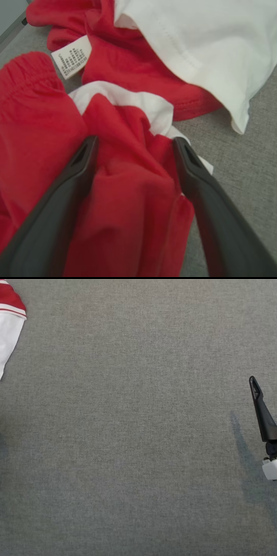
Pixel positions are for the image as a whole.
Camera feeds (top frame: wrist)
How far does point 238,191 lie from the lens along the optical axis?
9.9 cm

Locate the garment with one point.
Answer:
[30,126]

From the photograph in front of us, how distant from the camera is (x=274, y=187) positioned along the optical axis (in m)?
0.099

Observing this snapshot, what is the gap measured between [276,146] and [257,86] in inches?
1.41

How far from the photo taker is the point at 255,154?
0.104 meters

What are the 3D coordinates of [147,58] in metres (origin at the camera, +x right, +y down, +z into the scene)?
(0.005, -0.051, 0.118)

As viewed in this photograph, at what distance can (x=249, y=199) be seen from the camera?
3.84 inches

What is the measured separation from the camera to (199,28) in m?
0.099

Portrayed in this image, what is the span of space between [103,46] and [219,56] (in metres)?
0.072

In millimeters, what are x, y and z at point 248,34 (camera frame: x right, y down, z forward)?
(62, -59, 104)

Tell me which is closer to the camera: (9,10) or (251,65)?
(251,65)

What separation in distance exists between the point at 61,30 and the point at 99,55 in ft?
0.153

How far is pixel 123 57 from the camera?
12.0 cm

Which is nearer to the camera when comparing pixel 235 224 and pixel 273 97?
pixel 235 224

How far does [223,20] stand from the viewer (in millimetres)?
99

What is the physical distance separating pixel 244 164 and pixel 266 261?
0.187 ft

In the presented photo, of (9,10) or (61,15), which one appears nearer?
(61,15)

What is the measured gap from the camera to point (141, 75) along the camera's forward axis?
0.384 ft
